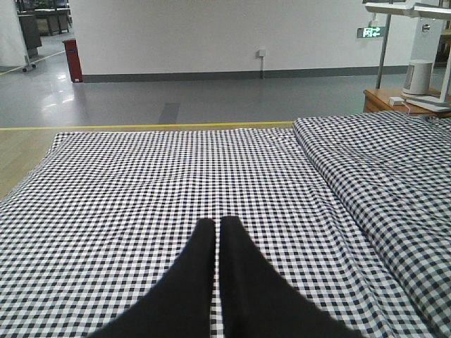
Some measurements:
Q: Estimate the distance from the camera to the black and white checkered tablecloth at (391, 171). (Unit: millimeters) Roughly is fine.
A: 972 mm
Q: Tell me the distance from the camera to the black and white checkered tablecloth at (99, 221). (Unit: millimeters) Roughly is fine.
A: 902 mm
